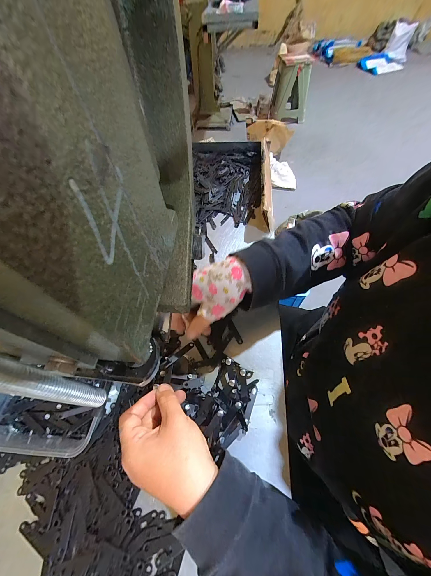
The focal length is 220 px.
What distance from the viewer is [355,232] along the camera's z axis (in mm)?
293

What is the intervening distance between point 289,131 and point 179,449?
8.551ft

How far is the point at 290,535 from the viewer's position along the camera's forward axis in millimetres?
178

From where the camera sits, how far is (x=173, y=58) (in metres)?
0.123

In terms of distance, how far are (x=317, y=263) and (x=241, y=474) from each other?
25.8 centimetres

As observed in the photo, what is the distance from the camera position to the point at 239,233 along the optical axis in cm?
46.1

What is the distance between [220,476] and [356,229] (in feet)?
1.052

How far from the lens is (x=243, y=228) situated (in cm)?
46.7

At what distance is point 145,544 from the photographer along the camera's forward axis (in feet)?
0.742

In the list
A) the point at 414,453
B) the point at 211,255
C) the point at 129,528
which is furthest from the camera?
the point at 211,255

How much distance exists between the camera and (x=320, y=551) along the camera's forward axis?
0.587 ft

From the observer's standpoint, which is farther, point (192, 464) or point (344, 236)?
point (344, 236)

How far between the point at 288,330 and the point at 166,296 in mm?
407

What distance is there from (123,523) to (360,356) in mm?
311

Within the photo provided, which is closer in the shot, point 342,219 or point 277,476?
point 277,476

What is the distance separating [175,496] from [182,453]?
0.099ft

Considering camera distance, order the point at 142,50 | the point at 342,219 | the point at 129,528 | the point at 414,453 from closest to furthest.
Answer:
the point at 142,50, the point at 414,453, the point at 129,528, the point at 342,219

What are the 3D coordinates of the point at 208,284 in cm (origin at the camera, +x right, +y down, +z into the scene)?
(-0.8, -0.4, 25.9)

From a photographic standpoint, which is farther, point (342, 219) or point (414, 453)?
point (342, 219)

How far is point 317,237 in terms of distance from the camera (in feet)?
0.973

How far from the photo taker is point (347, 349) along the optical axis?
0.261 meters

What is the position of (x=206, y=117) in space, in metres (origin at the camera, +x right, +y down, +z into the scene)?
(-0.103, -1.842, 2.362)

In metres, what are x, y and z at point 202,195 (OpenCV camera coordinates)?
(-0.032, -0.223, 0.525)
